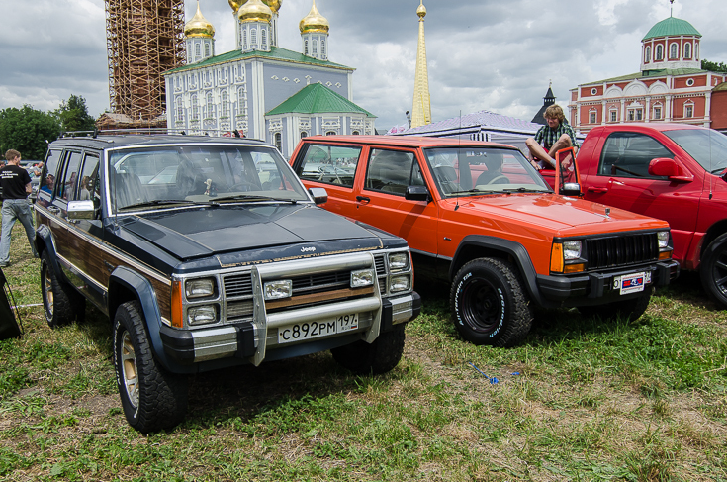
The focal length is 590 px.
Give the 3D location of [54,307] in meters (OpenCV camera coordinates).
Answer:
(-3.22, 0.69, 6.07)

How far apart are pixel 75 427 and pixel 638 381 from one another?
4162 millimetres

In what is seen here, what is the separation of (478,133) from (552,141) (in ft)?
46.1

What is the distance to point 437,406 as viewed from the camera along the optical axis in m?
4.19

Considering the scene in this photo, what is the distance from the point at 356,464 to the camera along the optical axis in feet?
11.5

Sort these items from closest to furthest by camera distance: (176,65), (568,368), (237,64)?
1. (568,368)
2. (237,64)
3. (176,65)

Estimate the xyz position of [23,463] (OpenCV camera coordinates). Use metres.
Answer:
(-2.05, 1.34, 3.51)

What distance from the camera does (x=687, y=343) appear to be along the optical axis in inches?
210

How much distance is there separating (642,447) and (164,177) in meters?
3.91

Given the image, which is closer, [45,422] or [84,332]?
[45,422]

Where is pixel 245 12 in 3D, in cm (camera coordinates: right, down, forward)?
(-1134, -2199, 5610)

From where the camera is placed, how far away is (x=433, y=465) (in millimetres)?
3485

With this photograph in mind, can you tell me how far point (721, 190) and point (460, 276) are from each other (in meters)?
3.24

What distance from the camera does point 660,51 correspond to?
71.1m

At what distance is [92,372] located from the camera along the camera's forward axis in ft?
16.2

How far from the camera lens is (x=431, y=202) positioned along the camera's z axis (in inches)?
237

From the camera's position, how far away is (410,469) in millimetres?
3432

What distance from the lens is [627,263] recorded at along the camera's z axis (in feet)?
17.2

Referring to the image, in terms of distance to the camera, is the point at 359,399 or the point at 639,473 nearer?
the point at 639,473

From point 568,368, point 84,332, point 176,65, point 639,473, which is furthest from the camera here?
point 176,65

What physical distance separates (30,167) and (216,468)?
132 feet

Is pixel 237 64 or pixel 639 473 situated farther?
pixel 237 64

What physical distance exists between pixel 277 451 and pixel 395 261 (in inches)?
58.3
